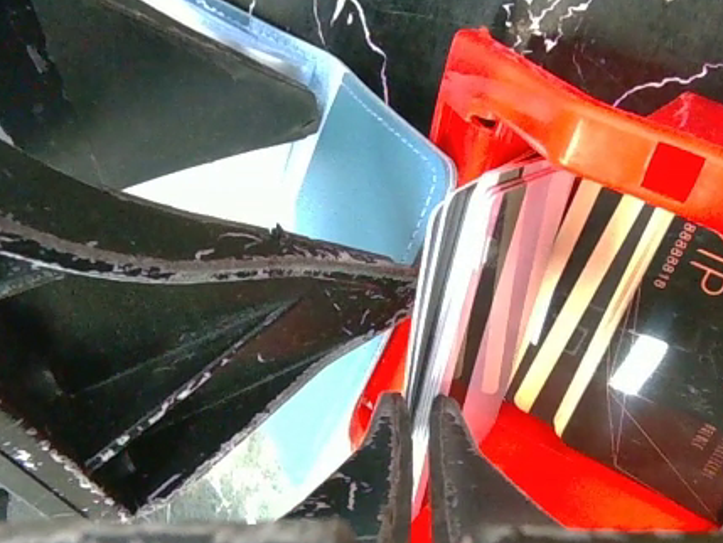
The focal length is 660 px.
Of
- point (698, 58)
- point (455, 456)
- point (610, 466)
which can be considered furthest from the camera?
point (610, 466)

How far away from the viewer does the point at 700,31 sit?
0.15 m

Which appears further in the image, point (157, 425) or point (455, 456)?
point (157, 425)

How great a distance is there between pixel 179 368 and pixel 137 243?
0.04 meters

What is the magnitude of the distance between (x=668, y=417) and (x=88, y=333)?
5.48 inches

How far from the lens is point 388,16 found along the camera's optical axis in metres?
0.19

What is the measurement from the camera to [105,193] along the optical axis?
0.10m

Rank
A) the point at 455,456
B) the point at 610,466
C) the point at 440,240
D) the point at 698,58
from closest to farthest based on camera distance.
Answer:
the point at 455,456
the point at 440,240
the point at 698,58
the point at 610,466

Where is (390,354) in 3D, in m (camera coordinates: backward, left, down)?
(-0.163, -0.007, 0.021)

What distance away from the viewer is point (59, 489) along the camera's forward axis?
4.51 inches

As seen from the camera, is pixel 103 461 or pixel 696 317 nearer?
pixel 103 461

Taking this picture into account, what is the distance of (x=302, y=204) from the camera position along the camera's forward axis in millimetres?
203

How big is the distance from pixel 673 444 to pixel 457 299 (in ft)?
0.28

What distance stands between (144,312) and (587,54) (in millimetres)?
121

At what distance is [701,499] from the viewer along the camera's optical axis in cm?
16.6

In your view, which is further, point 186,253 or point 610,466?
point 610,466

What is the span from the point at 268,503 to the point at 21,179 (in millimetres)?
216

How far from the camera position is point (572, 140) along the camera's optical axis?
0.326ft

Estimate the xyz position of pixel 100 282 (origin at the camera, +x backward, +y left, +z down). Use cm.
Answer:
(-10.9, 4.1, 0.2)

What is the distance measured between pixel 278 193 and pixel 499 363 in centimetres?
9.1

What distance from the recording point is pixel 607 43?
0.16m

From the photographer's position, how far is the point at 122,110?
0.18 metres

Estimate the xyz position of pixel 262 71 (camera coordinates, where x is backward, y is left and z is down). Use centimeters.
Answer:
(-18.4, 2.6, -5.3)
